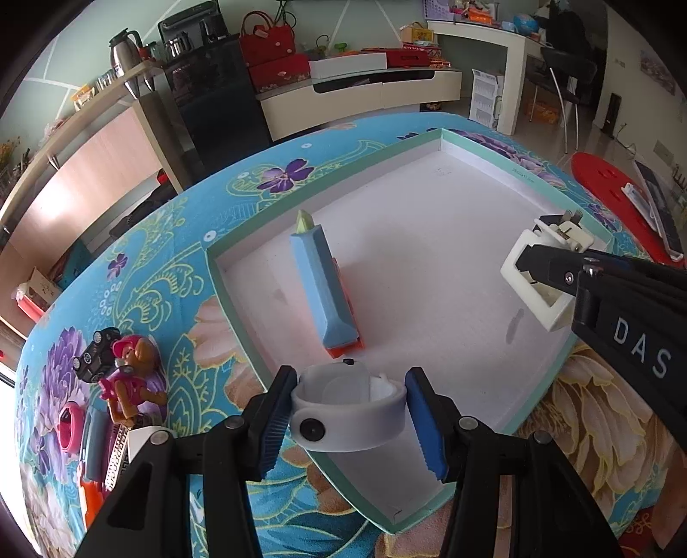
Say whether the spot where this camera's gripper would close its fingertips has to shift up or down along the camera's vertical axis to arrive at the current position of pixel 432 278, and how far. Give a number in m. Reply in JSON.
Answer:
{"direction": "up", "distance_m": 0.052}

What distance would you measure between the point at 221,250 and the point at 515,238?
25.0cm

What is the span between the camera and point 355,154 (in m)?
0.280

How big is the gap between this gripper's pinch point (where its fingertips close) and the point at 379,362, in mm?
32

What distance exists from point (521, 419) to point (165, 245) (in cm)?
34.8

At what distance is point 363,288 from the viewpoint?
184mm

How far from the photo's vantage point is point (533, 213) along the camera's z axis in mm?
205

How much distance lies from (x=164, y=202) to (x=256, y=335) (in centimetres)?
116.3

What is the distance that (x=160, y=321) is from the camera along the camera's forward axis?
7.77 inches

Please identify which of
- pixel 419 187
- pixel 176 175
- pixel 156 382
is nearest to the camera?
pixel 156 382

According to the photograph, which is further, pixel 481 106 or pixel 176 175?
pixel 481 106

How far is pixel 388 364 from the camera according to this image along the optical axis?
6.07 inches

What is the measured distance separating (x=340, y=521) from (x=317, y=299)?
0.411 feet

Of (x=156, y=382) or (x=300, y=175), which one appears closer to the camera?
(x=156, y=382)

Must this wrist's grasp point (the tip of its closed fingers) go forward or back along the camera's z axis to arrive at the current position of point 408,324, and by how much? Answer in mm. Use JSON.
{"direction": "forward", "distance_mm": 35}

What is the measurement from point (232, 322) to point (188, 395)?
0.237ft

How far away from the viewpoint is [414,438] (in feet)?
0.428

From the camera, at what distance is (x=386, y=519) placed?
0.095 meters

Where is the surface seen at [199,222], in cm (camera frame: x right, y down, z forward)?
(-16.6, -8.9, 25.1)

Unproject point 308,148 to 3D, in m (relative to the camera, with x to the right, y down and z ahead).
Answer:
(-0.052, -0.200, 0.298)

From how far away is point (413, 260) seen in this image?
0.626 ft

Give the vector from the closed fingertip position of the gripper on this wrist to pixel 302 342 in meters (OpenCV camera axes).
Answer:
(-0.030, -0.009, 0.038)

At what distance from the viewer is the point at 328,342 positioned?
130 millimetres

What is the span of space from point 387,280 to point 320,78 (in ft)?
4.433

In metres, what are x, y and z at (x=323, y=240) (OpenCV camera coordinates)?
(-0.014, -0.034, 0.139)

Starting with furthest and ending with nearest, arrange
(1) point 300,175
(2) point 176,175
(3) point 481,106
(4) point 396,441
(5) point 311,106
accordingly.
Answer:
1. (3) point 481,106
2. (5) point 311,106
3. (2) point 176,175
4. (1) point 300,175
5. (4) point 396,441

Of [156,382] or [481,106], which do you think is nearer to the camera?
[156,382]
